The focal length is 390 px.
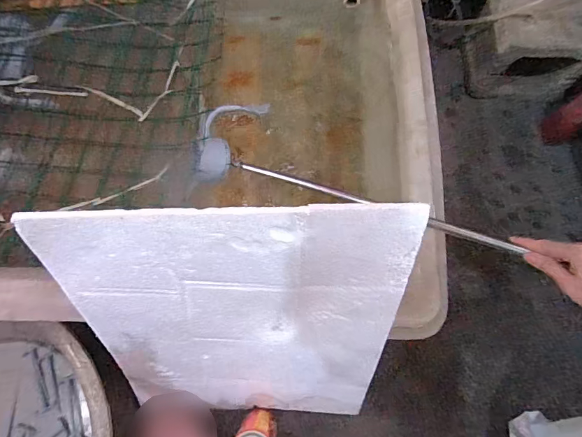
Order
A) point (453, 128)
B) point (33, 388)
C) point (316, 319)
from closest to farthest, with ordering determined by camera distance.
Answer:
point (316, 319) < point (33, 388) < point (453, 128)

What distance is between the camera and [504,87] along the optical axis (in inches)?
35.76

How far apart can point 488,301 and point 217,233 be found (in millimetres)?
640

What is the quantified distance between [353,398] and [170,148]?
0.55 m

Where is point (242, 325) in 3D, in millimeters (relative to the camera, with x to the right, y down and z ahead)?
(-69, 147, 544)

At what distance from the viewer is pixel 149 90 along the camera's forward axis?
740 millimetres

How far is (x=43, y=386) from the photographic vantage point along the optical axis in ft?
2.48

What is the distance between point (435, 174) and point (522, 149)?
0.45 m

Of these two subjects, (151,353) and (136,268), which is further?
(151,353)

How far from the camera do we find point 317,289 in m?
0.47

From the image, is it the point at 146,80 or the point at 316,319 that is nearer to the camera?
the point at 316,319

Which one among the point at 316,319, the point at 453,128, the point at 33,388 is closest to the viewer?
the point at 316,319

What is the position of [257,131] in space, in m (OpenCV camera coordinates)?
(-0.072, -0.182, 0.802)

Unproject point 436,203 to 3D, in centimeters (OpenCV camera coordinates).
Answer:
(23.5, -2.5, 64.6)

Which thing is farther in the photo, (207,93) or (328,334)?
(207,93)

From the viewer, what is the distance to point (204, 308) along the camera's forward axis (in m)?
0.51

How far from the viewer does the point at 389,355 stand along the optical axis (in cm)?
81.1

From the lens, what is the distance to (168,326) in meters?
0.54

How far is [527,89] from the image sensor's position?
89.4 centimetres

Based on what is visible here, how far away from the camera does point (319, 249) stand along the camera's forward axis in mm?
419

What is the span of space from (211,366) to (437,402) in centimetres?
45.0

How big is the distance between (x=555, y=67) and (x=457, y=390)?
709 mm

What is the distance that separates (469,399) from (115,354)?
2.130ft
